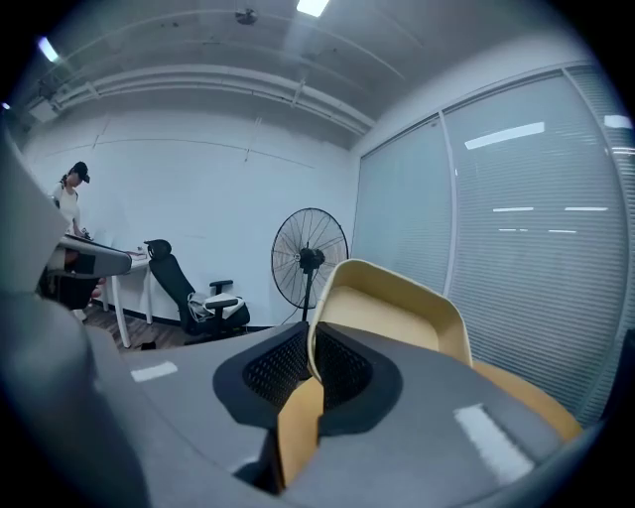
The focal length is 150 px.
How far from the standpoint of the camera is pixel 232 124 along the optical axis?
127.1 centimetres

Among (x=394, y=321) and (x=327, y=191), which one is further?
(x=327, y=191)

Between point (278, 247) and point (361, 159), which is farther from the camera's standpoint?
point (361, 159)

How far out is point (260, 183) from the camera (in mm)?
1483

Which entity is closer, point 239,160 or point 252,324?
point 239,160

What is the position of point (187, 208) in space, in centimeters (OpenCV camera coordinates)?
(-131.6, -44.2, 121.6)

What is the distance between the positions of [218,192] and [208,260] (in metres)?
0.700

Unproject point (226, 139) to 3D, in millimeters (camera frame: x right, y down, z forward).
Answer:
(-991, -1243, 1278)

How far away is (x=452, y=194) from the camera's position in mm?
726

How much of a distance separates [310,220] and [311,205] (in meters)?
0.684

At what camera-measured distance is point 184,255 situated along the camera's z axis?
1243 mm

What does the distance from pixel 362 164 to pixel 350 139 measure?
0.610 meters

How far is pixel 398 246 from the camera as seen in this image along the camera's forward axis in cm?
112.0

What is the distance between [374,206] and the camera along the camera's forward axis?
140.2 cm

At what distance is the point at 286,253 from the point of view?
1150 millimetres

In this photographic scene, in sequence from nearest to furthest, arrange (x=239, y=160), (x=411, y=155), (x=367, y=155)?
(x=411, y=155), (x=239, y=160), (x=367, y=155)

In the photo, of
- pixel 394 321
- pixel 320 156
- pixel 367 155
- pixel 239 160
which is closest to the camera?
pixel 394 321

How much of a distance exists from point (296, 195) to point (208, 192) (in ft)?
3.075

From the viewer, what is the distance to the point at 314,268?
1.147 metres

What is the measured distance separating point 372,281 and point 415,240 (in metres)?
1.078

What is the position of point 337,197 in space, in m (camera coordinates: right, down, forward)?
(0.262, -0.685, 1.821)

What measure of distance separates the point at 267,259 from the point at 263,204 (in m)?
0.587

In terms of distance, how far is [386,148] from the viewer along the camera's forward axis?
1266 millimetres
